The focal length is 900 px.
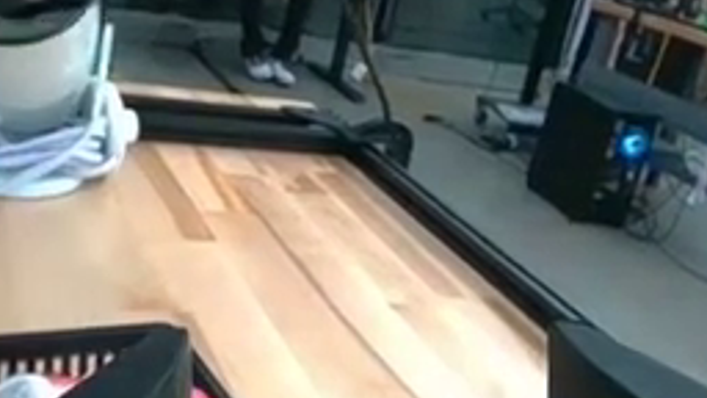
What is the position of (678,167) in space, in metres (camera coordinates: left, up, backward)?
(-1.195, 0.115, -3.395)

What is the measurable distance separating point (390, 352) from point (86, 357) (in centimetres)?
19.9

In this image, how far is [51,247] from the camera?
53.6cm

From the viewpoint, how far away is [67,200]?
612mm

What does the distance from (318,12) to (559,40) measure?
1235mm

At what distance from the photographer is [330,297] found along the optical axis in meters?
0.558

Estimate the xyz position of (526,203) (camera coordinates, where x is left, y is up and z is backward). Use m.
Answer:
(-0.655, -0.019, -3.488)

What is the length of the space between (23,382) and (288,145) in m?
0.542

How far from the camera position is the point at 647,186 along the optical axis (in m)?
3.452

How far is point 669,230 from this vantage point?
134.29 inches

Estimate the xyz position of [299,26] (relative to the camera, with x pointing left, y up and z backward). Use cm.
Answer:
(25.7, 79.9, -420.1)

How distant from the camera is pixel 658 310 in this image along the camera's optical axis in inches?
108.89

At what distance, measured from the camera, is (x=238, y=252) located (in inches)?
23.23

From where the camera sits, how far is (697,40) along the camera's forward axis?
3.169 m

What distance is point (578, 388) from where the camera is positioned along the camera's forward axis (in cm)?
9.4

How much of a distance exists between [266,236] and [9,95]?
0.639 feet

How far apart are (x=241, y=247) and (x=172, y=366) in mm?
511

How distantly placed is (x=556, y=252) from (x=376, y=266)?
2513mm
